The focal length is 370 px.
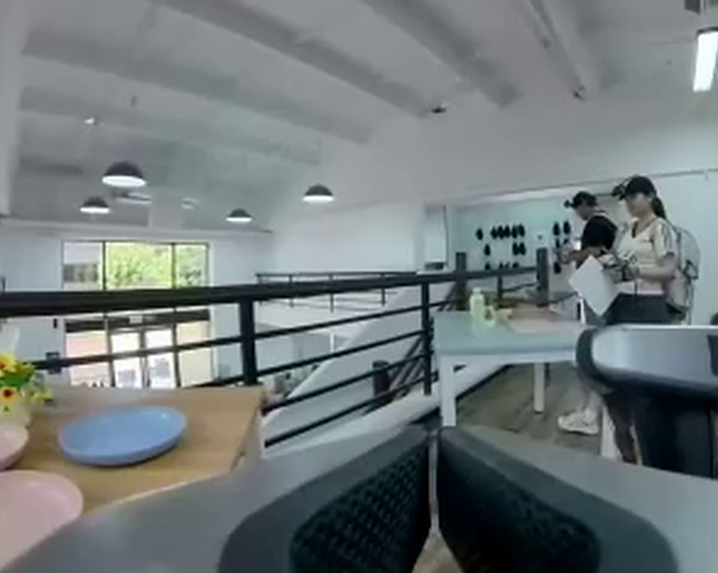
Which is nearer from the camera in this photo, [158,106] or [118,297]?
[118,297]

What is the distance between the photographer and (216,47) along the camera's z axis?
3794 millimetres

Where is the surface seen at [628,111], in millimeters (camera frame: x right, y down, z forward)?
(3418, -2239, 3639)

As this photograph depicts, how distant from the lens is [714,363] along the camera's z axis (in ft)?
0.427

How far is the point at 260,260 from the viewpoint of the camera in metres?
7.363

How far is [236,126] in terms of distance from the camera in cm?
566.3

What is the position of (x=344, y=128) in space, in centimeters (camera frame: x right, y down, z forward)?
(-30.3, -266.2, 594.5)

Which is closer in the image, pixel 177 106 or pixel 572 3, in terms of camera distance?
pixel 572 3

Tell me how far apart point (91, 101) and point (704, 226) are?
26.699 ft

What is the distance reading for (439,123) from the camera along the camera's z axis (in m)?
5.311

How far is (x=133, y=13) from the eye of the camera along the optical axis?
3001mm

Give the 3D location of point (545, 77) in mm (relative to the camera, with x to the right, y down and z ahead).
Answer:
(2388, -2762, 3987)

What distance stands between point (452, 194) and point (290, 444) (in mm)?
4385

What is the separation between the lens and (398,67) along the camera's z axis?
427.4 cm

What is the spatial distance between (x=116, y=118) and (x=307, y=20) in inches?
128.23

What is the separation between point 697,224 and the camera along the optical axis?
10.653ft

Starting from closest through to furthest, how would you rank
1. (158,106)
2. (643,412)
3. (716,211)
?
(643,412) < (716,211) < (158,106)

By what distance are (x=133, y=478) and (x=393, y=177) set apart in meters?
5.796

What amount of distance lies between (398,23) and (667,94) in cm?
356.6

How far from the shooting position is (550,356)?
129.1 centimetres

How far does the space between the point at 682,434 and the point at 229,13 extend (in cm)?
441.9

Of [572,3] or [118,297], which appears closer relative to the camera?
[118,297]

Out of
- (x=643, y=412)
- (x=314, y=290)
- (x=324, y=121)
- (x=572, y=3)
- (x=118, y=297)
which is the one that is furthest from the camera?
(x=324, y=121)
